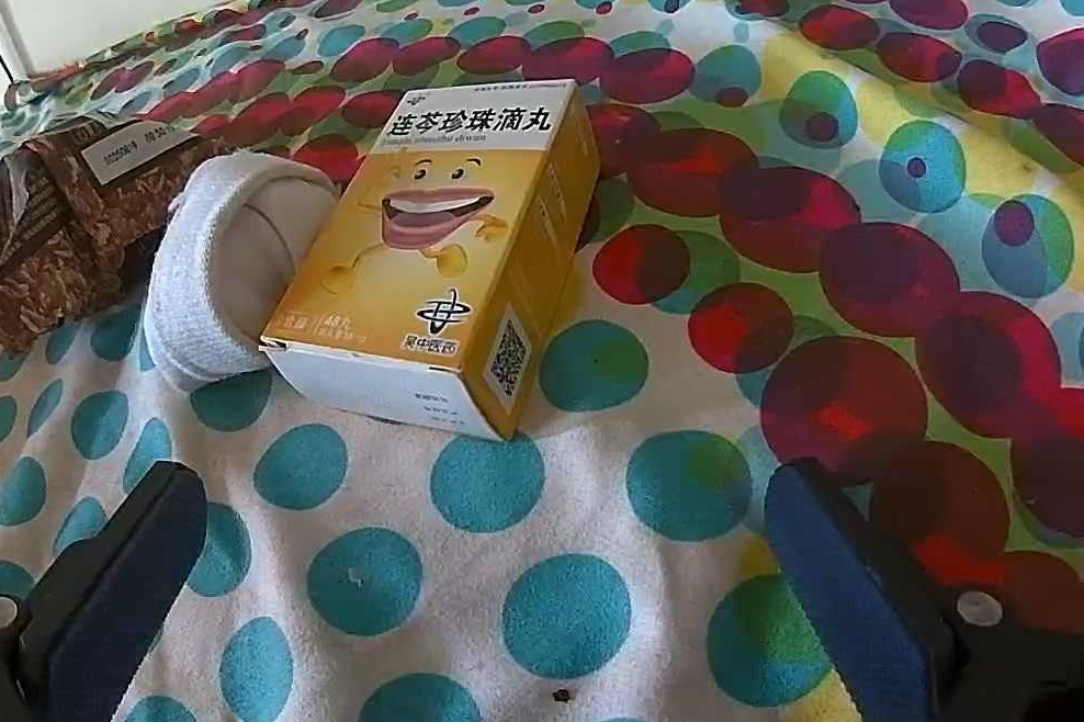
How broad is the yellow box?
Around 5.6 centimetres.
